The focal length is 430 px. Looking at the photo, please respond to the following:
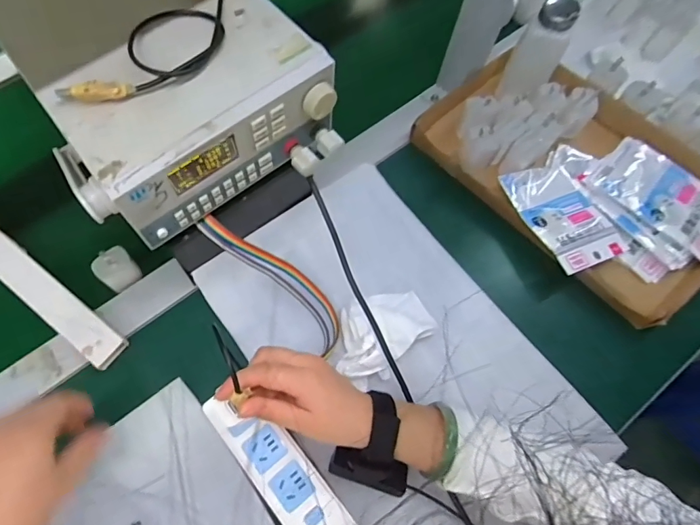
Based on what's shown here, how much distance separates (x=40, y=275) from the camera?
1.505ft

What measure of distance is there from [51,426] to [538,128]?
0.586 m

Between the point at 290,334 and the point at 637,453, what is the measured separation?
3.583 feet

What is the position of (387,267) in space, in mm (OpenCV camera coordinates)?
(40, 7, 521)

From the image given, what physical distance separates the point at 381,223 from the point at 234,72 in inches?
9.88

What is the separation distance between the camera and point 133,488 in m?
0.395

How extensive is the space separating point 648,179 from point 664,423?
794mm

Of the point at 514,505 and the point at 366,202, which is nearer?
the point at 514,505

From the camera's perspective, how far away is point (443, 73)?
621 mm

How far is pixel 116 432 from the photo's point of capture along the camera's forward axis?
0.403 metres

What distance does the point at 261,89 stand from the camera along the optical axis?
0.353 m

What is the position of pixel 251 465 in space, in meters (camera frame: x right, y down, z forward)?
(-0.095, 0.194, 0.396)

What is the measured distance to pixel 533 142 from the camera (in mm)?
546

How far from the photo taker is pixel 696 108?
0.579 metres

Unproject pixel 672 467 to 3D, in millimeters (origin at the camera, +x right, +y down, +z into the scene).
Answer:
(756, 492, 1117)

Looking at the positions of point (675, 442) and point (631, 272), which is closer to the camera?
point (631, 272)

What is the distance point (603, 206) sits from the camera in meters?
0.555

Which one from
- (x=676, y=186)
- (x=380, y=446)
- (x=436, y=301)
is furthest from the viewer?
(x=676, y=186)

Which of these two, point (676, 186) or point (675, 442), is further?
point (675, 442)

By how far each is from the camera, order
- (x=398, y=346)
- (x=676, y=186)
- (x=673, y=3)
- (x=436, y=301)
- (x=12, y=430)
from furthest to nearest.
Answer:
(x=673, y=3)
(x=676, y=186)
(x=436, y=301)
(x=398, y=346)
(x=12, y=430)

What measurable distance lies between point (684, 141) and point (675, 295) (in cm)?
24.3

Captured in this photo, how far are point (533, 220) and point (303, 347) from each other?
304 millimetres

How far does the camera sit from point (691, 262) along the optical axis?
53.4cm
